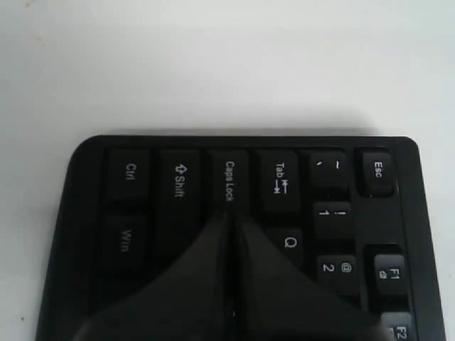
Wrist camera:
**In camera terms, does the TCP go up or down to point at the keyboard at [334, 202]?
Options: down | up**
up

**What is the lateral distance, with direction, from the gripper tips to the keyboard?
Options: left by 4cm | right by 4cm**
right by 4cm

